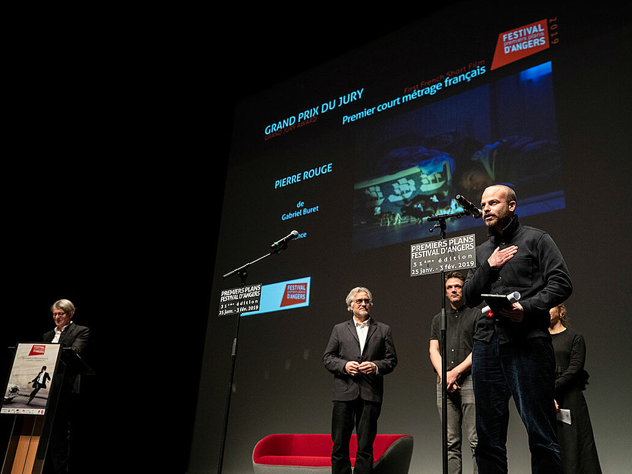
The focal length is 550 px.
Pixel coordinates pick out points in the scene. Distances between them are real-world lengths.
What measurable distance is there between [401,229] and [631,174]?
1760 mm

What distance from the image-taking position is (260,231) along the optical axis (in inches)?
233

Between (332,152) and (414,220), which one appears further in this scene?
(332,152)

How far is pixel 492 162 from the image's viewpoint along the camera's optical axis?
170 inches

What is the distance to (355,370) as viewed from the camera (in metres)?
3.33

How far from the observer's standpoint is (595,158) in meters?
3.86

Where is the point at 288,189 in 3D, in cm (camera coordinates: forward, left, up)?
(581, 29, 49)

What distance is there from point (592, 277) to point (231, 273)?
2463 millimetres

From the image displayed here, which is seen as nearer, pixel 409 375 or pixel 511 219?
pixel 511 219

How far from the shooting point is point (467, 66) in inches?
187

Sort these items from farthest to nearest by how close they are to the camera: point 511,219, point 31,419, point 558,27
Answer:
point 558,27 > point 31,419 > point 511,219

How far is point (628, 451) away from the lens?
3.33 m

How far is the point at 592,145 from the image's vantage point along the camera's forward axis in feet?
12.8

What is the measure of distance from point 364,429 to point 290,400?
191cm

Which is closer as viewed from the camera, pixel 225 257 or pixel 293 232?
pixel 293 232

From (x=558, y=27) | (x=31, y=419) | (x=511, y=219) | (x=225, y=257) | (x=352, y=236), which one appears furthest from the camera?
(x=225, y=257)

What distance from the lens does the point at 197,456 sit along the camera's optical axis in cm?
571

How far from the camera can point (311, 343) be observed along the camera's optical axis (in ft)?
16.7

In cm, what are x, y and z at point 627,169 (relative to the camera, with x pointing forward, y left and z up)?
(371, -211, 46)

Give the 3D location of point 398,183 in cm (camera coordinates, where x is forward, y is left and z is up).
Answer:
(484, -73, 47)

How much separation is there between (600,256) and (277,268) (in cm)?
300

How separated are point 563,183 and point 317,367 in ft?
8.46

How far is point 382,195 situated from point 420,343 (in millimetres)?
1354
